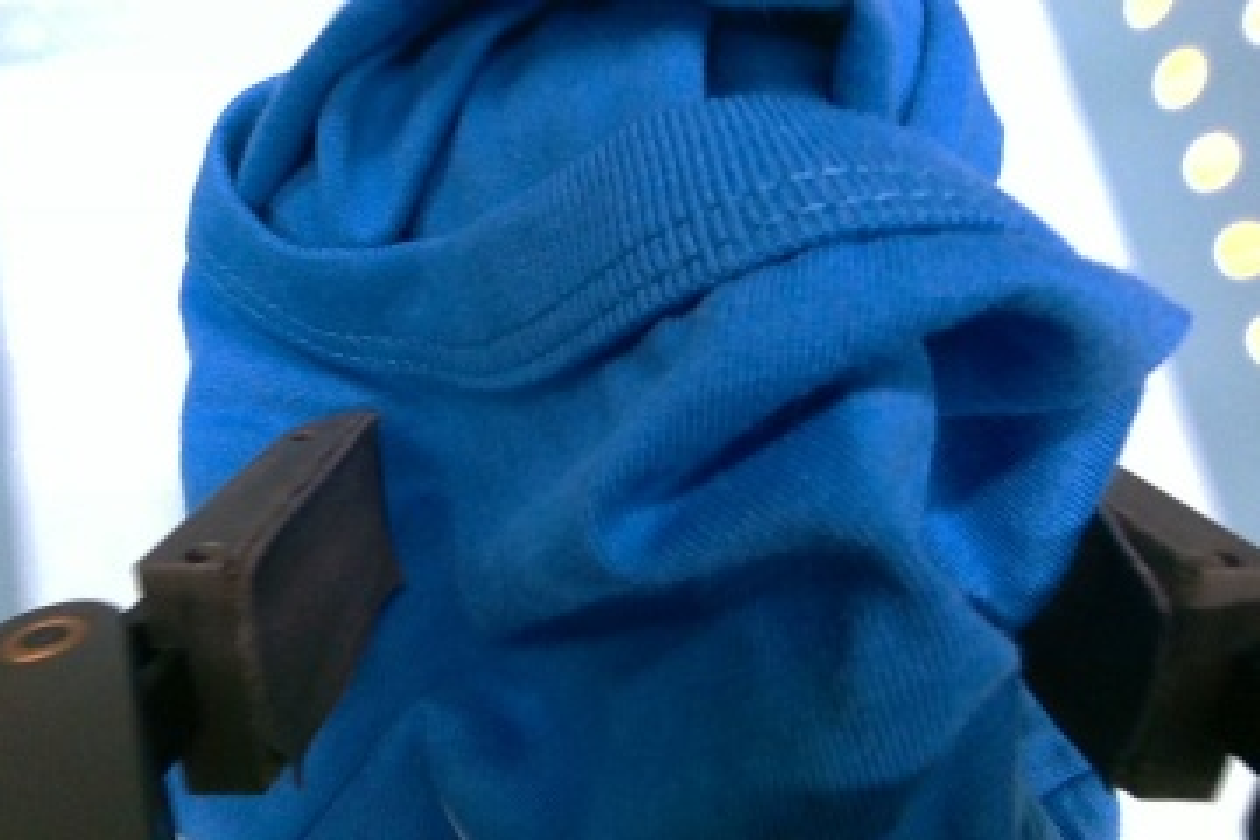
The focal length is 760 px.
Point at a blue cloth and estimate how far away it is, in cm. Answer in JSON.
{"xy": [614, 236], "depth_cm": 6.0}
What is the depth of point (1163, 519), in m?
0.066
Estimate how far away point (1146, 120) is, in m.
0.130
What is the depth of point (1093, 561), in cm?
6.6
